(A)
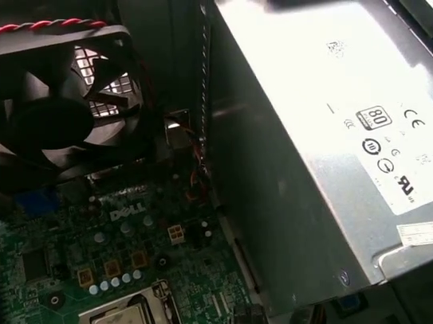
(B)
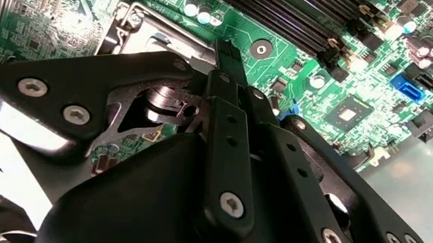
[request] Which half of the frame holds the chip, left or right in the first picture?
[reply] left
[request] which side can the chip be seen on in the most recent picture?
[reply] right
